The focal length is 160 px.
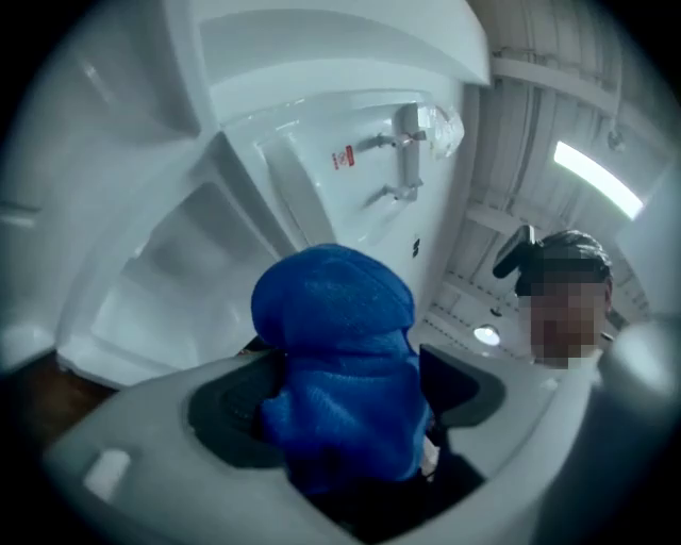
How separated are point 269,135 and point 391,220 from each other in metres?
0.321

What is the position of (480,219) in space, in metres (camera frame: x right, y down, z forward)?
(1.987, -0.757, 1.883)

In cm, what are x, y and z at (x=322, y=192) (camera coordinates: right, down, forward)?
(-3.4, -12.5, 23.6)

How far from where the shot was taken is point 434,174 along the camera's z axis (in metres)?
1.019

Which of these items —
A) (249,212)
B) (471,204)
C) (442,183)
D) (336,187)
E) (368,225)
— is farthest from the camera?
(471,204)

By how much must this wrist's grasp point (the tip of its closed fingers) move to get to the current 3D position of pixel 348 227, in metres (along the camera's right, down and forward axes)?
(-0.001, -0.143, 0.209)

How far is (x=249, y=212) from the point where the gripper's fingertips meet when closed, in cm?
19.3

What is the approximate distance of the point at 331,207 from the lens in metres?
0.265

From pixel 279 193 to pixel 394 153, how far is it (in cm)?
27.8

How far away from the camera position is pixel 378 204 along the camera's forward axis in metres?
0.344

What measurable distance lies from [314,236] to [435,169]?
50.87 inches

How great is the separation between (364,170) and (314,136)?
0.124 metres

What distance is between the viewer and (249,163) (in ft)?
0.409

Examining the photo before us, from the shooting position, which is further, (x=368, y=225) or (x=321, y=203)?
(x=368, y=225)

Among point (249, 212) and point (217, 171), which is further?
point (249, 212)

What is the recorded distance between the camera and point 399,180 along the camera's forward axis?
1.137 ft

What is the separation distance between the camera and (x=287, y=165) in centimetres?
14.3

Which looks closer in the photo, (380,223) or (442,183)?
(380,223)

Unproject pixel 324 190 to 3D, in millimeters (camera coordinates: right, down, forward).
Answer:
(-33, -129, 236)

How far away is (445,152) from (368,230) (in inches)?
19.62

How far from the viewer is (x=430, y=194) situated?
1.115 meters

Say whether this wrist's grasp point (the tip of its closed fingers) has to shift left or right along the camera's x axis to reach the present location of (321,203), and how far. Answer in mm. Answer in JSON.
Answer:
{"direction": "left", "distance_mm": 35}

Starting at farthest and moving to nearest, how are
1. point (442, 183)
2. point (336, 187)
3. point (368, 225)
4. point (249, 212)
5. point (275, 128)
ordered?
point (442, 183)
point (368, 225)
point (336, 187)
point (249, 212)
point (275, 128)

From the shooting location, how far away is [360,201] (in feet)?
0.998

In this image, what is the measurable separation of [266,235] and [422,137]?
12.68 inches

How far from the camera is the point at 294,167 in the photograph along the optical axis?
146 mm
